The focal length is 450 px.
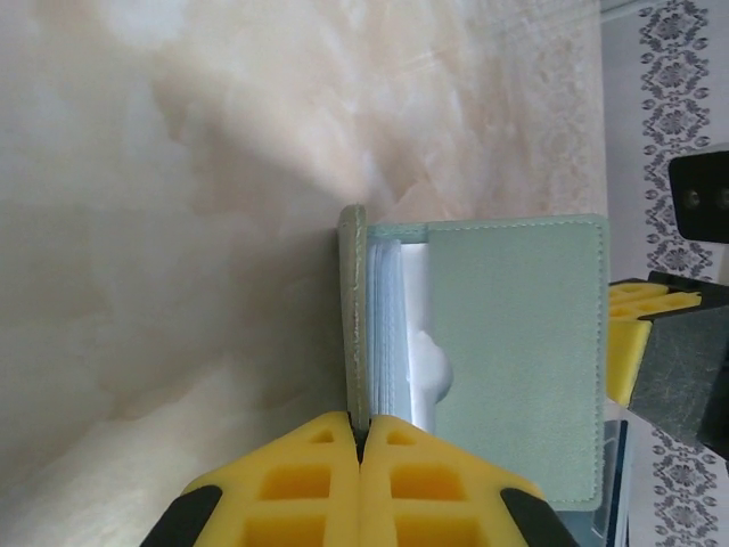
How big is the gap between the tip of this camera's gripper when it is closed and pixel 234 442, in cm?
4.2

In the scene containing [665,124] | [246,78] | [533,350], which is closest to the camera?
[246,78]

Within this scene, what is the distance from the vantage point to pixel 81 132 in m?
0.089

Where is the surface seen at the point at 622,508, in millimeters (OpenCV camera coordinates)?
(139, 121, 232)

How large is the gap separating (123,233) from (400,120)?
12.4 centimetres

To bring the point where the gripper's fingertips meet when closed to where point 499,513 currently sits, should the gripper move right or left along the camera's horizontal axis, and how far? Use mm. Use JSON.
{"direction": "right", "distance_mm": 18}

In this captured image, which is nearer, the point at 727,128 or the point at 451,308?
the point at 451,308

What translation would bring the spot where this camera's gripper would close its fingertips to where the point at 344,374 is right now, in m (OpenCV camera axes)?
(-0.005, -0.001, 0.059)

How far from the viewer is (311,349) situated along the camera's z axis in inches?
5.54

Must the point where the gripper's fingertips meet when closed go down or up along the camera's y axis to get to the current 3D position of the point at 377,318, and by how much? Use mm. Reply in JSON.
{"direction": "up", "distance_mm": 23}

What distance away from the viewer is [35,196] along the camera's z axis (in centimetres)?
8.3

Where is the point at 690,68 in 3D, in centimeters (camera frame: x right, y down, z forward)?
(42.4, -26.5, 56.3)

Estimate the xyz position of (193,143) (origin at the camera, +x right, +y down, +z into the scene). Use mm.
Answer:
(-40, -33, 109)

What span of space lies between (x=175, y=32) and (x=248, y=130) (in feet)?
0.092

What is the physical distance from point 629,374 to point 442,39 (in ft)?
0.558

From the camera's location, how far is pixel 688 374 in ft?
0.558

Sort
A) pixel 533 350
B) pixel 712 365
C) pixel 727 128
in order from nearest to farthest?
pixel 533 350 < pixel 712 365 < pixel 727 128

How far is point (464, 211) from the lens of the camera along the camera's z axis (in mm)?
229

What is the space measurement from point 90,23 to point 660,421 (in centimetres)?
22.1

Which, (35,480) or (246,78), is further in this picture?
(246,78)

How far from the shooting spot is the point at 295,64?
0.137 m

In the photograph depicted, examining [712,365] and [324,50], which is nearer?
[324,50]

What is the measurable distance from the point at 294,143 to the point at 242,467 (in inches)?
3.82

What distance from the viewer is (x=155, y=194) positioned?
10.2cm

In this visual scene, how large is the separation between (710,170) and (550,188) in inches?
6.57

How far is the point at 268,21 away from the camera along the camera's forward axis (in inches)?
5.06

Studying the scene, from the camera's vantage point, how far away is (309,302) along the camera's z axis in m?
0.140
